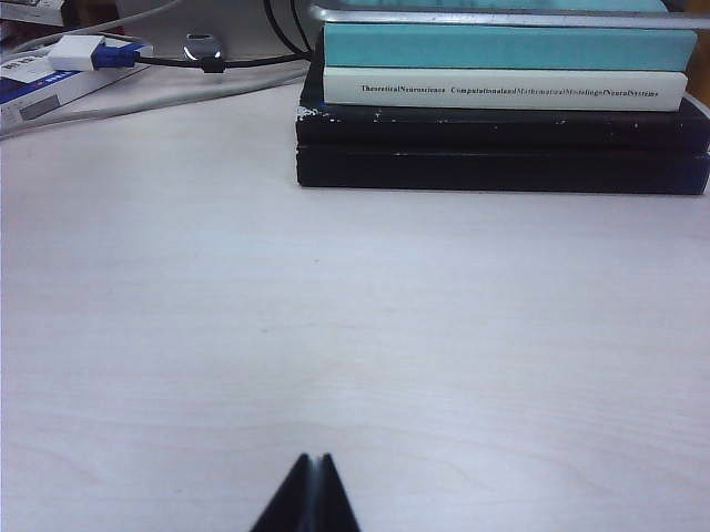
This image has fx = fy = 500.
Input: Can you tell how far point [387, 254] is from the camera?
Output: 31.2 centimeters or so.
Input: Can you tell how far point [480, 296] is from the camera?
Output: 28.3 centimeters or so.
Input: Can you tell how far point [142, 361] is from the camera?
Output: 24.8 centimeters or so.
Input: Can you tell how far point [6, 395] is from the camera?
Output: 23.2 centimeters or so.
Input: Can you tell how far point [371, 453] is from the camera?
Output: 21.2 centimeters or so.
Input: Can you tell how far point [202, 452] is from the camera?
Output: 21.2 centimeters or so.
